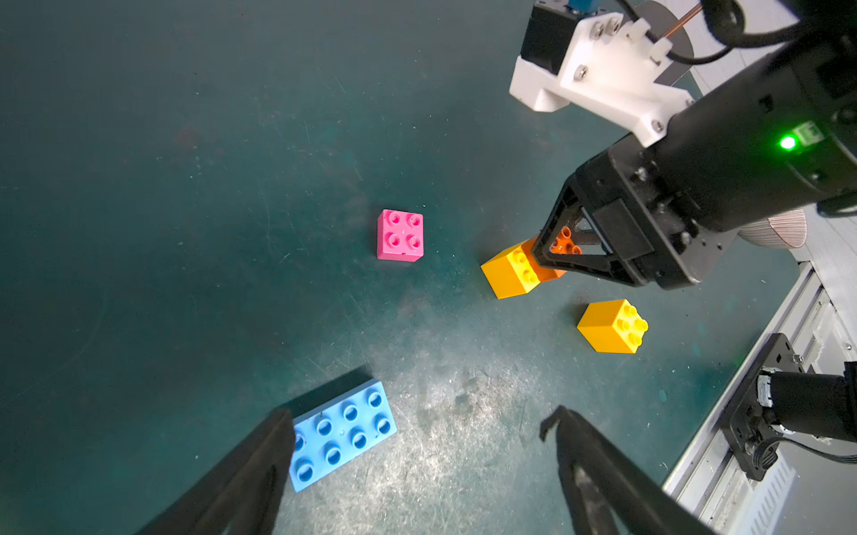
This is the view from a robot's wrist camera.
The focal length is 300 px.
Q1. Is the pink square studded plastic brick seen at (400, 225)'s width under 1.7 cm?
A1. Nope

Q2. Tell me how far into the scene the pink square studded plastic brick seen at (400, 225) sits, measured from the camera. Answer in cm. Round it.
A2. Roughly 22 cm

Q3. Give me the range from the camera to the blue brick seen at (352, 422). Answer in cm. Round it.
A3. Roughly 18 cm

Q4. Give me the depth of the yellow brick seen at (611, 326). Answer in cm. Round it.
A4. Roughly 25 cm

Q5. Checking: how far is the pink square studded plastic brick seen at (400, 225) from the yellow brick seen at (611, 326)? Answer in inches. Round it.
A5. Roughly 8 in

